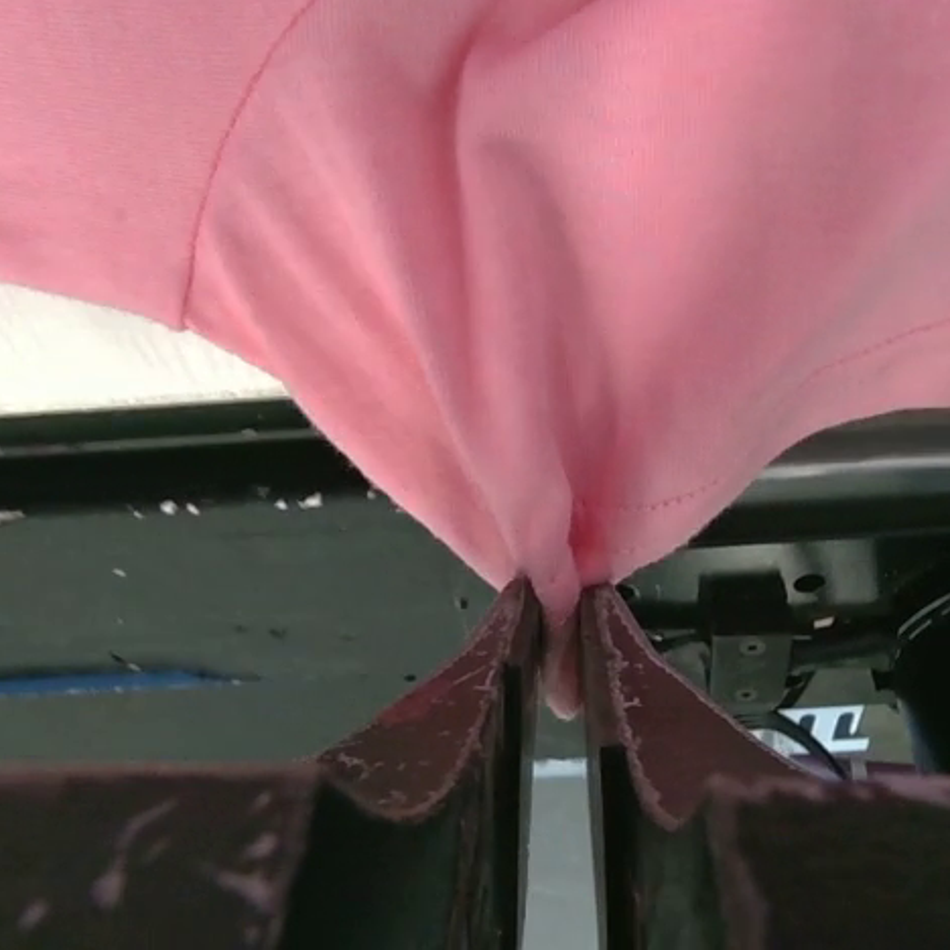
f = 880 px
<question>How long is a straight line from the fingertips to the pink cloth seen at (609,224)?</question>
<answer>6.0 cm</answer>
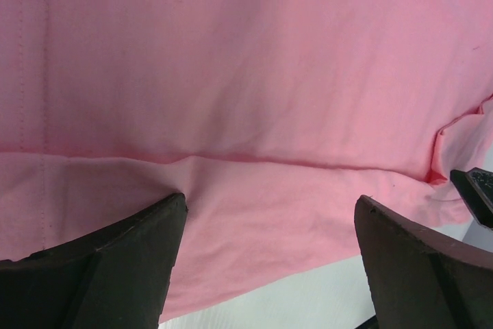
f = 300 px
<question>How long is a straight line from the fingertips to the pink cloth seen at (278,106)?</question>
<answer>5.5 cm</answer>
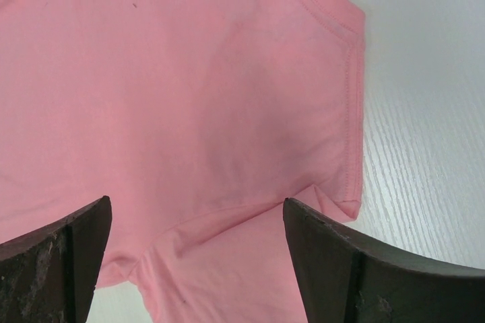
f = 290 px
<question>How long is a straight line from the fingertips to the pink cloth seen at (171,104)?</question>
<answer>13.3 cm</answer>
